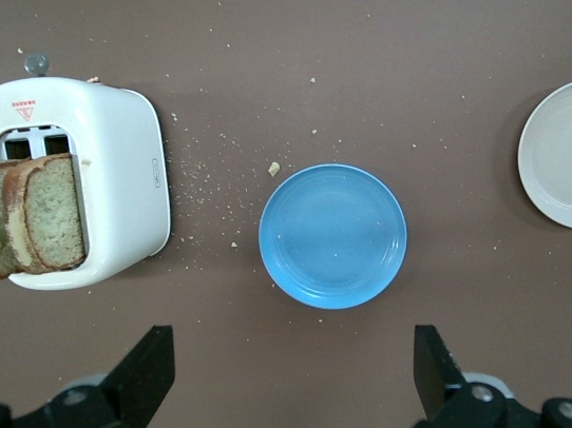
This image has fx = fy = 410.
Is the slice at x=41, y=216 closer to the camera or farther from it than the blue plate at x=332, y=228?

closer

If the gripper travels 5 inches the way it's pointing, do its fingertips pass the point level with the white toaster at x=33, y=117?

no

With the slice at x=41, y=216 as the goal, is the required motion of the blue plate at x=332, y=228 to the left or to the right in the image?

left

As pictured, is the white toaster at x=33, y=117 to the right or the left of the gripper fingers?

left

Which vertical image direction should the gripper follow to line up with the white toaster at x=33, y=117?

up

For moving the slice at x=41, y=216 to the white toaster at x=33, y=117, state the direction in the image: up or down.

up

